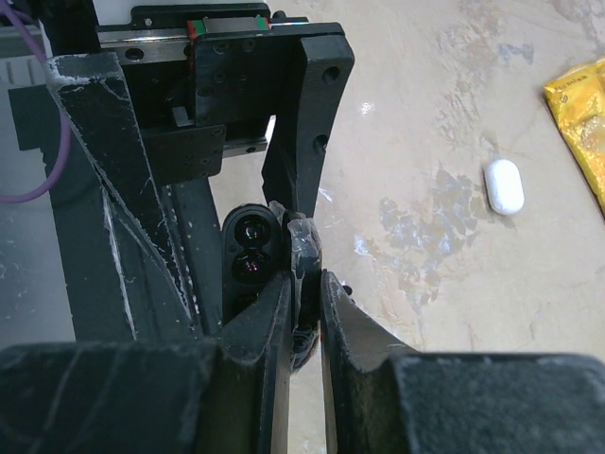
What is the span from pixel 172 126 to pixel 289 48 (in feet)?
0.210

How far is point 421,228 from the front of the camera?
0.425m

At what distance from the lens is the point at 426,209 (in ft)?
1.412

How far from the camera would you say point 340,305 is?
4.03 inches

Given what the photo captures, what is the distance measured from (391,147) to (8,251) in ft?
1.329

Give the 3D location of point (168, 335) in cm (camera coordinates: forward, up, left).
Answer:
(35.4, -9.8, 13.5)

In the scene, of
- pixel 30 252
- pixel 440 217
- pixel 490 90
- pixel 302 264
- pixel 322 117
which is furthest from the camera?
pixel 490 90

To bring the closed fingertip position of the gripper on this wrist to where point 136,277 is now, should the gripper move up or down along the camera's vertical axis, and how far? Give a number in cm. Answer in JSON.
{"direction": "down", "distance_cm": 2.5}

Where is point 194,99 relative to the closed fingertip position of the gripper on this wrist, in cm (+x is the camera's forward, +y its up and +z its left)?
(0.4, 7.3, 4.7)

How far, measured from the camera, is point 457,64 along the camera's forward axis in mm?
477

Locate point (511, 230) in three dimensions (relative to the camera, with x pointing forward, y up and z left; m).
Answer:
(0.446, 0.003, -0.243)

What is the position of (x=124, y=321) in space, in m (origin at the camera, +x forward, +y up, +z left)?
(0.346, -0.083, 0.174)

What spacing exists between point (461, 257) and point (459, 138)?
14.8cm

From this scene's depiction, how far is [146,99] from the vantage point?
6.06 inches

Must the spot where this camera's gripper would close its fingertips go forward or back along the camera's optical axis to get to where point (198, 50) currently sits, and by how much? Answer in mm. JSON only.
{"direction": "back", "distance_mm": 18}

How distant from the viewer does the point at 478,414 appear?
30mm

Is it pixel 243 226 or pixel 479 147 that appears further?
pixel 479 147

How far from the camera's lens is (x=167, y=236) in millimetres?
158

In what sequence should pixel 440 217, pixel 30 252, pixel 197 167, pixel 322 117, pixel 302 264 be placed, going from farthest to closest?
pixel 440 217 > pixel 30 252 > pixel 197 167 > pixel 322 117 > pixel 302 264

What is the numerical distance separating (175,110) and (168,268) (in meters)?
0.070

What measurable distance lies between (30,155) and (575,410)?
45.0 cm

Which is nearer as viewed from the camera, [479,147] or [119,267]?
[119,267]

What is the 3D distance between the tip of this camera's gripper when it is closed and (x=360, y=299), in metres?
0.259

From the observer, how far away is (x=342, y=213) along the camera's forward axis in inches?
16.20

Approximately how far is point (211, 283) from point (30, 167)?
20.7 centimetres

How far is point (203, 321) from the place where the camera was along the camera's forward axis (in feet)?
1.197
